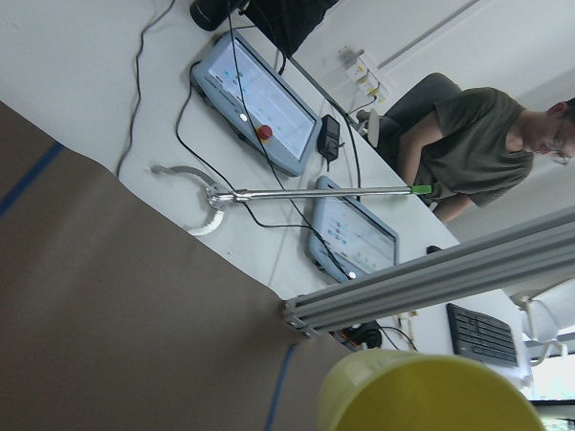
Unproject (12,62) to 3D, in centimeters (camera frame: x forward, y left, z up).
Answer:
(60.3, 37.1, 20.7)

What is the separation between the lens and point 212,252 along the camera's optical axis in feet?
1.93

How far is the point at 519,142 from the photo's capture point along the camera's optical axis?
5.209ft

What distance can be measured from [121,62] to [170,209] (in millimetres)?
264

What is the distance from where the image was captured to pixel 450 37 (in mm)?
2222

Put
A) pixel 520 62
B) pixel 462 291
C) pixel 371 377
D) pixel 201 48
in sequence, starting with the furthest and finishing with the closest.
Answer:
pixel 520 62 → pixel 201 48 → pixel 462 291 → pixel 371 377

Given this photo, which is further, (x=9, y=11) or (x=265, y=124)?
(x=265, y=124)

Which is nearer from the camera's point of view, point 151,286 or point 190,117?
point 151,286

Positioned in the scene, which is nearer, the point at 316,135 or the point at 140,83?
the point at 140,83

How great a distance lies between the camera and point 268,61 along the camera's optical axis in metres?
1.03

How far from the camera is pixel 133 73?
74.7cm

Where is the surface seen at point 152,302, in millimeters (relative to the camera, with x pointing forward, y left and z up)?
(502, 152, -98)

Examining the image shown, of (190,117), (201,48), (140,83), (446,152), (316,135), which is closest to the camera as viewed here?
(140,83)

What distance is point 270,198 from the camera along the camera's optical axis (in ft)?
2.75

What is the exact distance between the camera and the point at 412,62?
2.35m

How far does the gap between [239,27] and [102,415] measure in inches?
32.91

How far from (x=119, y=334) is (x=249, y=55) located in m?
0.69

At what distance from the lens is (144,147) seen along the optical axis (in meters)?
0.71

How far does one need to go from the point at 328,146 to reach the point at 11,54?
0.66 m

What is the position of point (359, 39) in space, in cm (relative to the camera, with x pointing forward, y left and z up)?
(232.2, -37.3, 91.5)

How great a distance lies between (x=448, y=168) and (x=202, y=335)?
135.4cm

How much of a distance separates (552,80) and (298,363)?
2.32 metres

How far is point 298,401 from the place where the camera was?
0.60m
